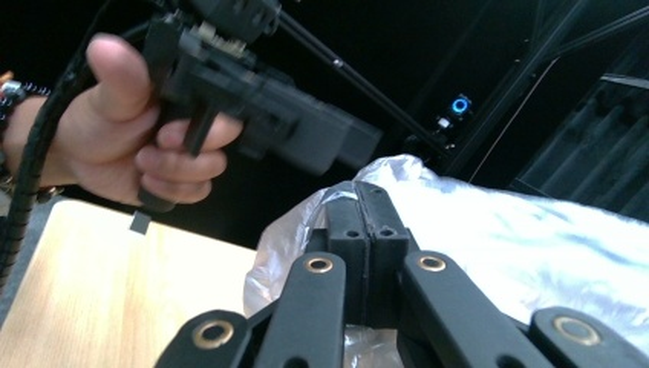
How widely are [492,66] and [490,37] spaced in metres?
0.140

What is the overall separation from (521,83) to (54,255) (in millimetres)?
1738

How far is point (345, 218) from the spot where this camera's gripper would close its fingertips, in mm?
26

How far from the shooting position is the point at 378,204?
0.092 m

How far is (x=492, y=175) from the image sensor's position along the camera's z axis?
1.523 m

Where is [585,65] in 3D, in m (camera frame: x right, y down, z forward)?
(1.115, -0.505, 1.408)

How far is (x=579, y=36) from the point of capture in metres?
1.397

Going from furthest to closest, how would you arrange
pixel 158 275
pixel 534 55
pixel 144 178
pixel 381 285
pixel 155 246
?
1. pixel 534 55
2. pixel 155 246
3. pixel 158 275
4. pixel 144 178
5. pixel 381 285

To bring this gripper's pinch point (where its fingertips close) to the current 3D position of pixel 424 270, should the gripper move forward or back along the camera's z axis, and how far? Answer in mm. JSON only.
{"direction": "back", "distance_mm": 46}

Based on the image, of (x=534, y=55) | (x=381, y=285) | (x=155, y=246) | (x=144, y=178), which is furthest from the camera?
(x=534, y=55)

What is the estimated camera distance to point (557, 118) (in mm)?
1417

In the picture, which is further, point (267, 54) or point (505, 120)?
point (505, 120)

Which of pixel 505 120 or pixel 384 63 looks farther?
pixel 505 120

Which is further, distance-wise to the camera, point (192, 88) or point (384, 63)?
point (384, 63)

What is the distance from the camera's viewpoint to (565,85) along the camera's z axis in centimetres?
143.1

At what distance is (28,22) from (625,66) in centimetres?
299.8

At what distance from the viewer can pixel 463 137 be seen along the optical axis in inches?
62.37

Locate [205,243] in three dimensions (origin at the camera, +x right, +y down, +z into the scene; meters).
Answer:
(-0.178, 0.089, 0.502)

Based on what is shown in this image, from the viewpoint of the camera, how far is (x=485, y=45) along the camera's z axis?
4.621 ft

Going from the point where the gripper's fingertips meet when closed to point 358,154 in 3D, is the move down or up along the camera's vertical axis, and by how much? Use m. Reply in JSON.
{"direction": "up", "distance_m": 0.024}

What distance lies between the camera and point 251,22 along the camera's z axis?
202 mm

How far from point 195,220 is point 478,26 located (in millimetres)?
1325

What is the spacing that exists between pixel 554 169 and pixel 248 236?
6.978 feet

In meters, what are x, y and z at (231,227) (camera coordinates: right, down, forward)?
(-0.335, 0.160, 1.213)

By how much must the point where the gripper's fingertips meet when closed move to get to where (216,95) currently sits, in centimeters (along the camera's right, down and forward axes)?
(-5.4, -4.4, 2.8)

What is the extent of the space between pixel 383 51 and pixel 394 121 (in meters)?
0.311

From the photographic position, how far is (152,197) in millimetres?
203
